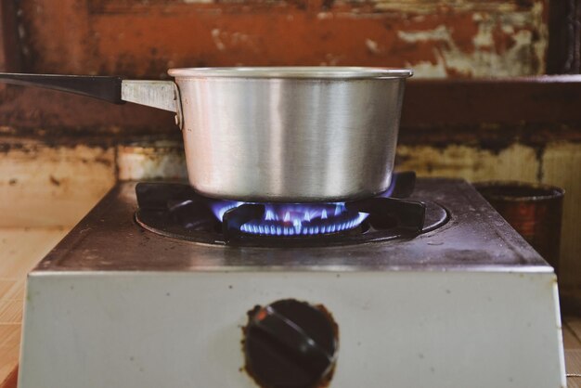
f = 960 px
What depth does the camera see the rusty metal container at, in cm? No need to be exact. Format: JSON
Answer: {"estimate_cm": 76}
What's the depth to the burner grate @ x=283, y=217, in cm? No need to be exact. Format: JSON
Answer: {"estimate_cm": 69}
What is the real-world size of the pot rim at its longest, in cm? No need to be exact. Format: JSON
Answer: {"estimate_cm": 16}
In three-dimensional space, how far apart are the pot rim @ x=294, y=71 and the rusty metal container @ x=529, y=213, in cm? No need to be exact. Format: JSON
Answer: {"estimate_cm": 25}
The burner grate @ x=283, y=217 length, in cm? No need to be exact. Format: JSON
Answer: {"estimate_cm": 22}
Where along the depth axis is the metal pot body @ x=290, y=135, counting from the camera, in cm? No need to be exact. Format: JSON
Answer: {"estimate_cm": 64}
